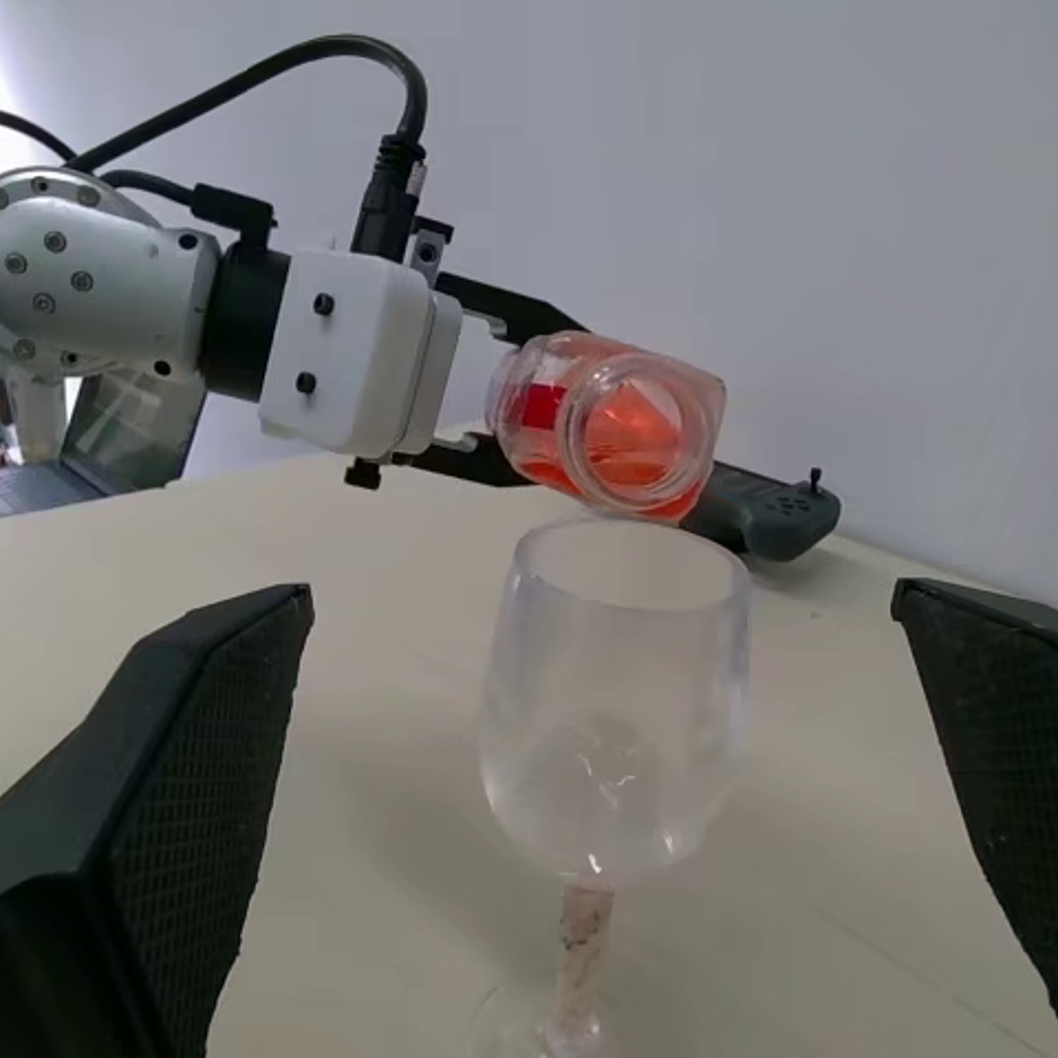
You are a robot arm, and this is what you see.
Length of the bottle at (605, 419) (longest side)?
3 in

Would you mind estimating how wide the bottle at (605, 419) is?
2 in

